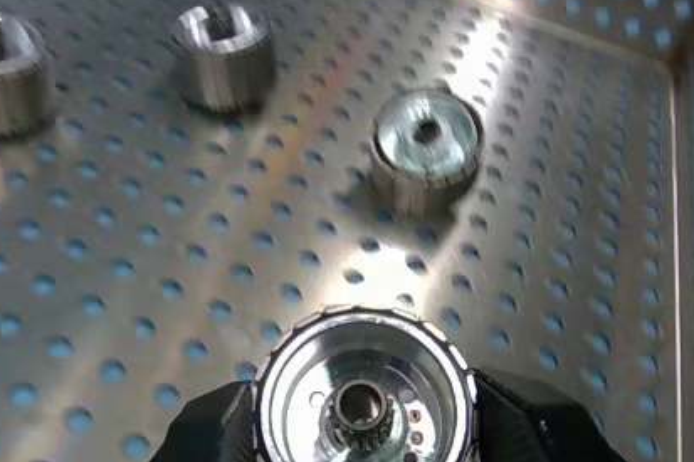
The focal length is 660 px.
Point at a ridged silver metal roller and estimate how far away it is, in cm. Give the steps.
Location: (224, 71)
Opposite edges: (219, 5), (229, 111)
Size in pixels = √((229 − 219)² + (111 − 5)²) = 106 px
Real size ≈ 4.1 cm
Depth = focal length × real size / size in pixels = 660 × 4.1 / 106 = 25.5 cm
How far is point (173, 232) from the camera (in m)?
0.22
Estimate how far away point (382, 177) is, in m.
0.23
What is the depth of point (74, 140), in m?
0.23
